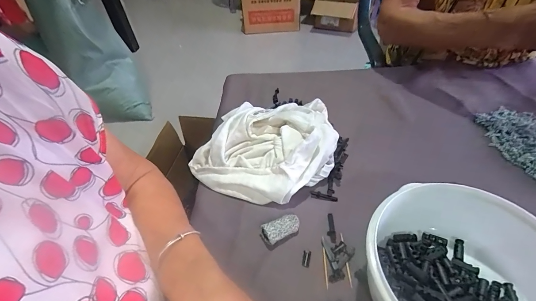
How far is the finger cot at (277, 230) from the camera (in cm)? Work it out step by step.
Edge pixels: (262, 237), (298, 218)
True size ≈ 5.0 cm
Size in the image = √((298 - 262)² + (237 - 218)²) = 41 px
Focal length ≈ 270 px
Distance = focal length · true size / size in the image = 270 · 5.0 / 41 = 32.9 cm
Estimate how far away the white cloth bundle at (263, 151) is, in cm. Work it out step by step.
Edge pixels: (188, 164), (334, 164)
True size ≈ 21.8 cm
Size in the image = 334 - 188 = 146 px
Distance = focal length · true size / size in the image = 270 · 21.8 / 146 = 40.3 cm
